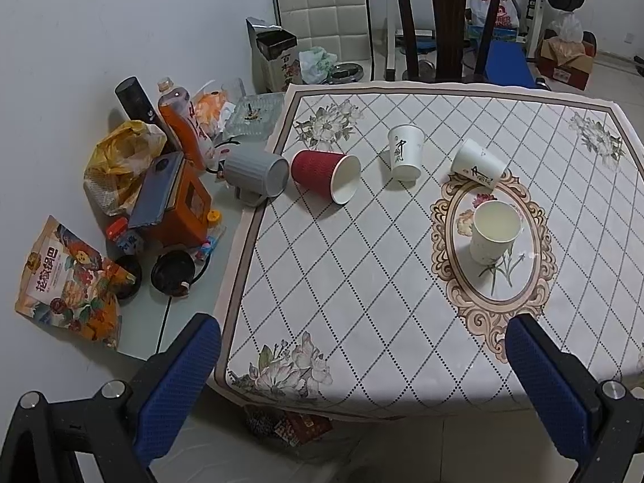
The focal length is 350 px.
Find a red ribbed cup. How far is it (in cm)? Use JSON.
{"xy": [326, 174], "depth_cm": 56.2}
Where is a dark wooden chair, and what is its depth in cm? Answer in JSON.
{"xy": [445, 17], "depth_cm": 118.2}
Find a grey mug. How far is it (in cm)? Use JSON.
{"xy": [256, 172], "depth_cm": 58.3}
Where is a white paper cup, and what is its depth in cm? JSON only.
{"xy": [494, 230], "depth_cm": 46.2}
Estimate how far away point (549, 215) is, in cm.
56.3
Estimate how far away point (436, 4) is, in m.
1.155
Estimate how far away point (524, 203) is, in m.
0.583
